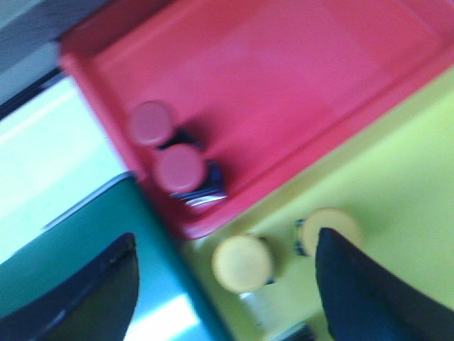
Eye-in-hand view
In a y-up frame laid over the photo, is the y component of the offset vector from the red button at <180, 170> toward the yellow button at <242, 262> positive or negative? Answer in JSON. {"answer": "negative"}
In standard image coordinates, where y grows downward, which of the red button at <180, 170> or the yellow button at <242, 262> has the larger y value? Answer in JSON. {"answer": "the yellow button"}
